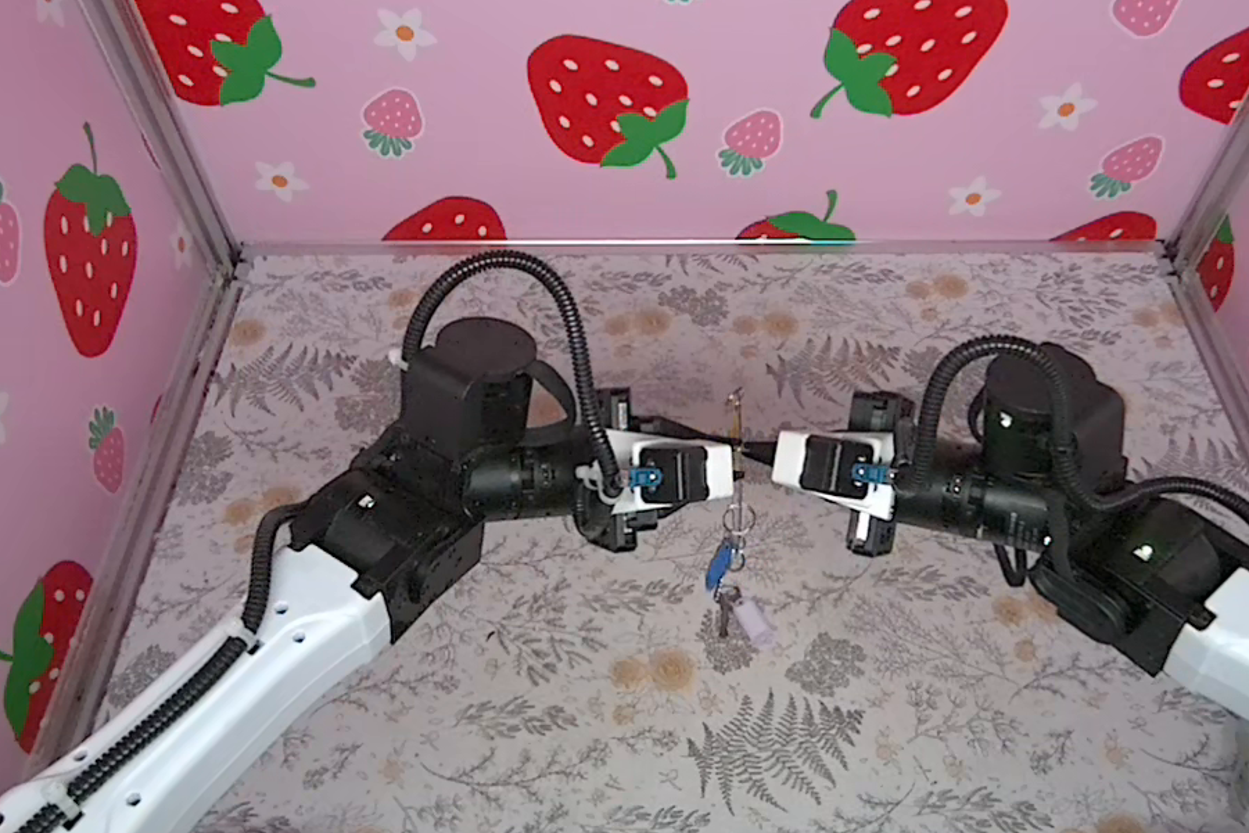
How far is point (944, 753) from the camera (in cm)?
86.1
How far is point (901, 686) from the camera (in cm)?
90.0
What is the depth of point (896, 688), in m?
0.90
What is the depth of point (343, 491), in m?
0.55
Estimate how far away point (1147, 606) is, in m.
0.52
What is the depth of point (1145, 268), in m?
1.23
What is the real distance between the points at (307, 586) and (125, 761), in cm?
10.7
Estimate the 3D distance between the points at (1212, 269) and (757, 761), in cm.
83.2
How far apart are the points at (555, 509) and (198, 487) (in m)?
0.58
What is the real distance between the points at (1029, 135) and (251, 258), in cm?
94.3
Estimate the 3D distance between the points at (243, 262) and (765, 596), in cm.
76.2
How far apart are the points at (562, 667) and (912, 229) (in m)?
0.70
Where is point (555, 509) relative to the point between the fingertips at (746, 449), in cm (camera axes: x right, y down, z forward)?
-12.3, 3.0, -6.3
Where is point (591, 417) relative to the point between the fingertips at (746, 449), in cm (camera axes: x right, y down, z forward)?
-9.6, -3.1, -13.3
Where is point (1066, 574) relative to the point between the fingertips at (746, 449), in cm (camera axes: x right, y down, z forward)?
15.9, 5.3, -13.9
